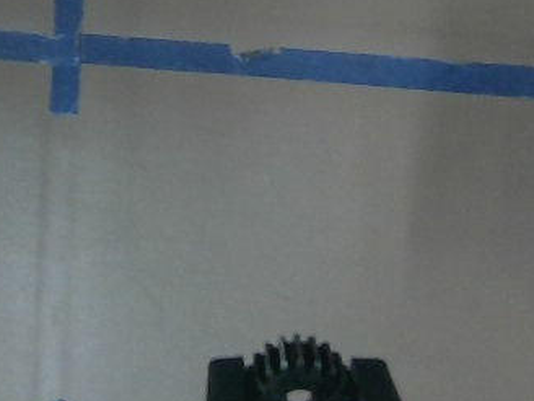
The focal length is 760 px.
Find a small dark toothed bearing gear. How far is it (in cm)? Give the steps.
Location: (300, 385)
Opposite edges: (250, 399), (352, 395)
Apparent size = sqrt((352 - 250)^2 + (399 - 395)^2) = 102 px
Actual size: about 1.9 cm
Distance = focal length * actual size / apparent size = 760 * 1.9 / 102 = 14.2 cm
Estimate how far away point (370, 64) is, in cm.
24.1
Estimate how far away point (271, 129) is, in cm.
24.8
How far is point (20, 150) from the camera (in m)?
0.259
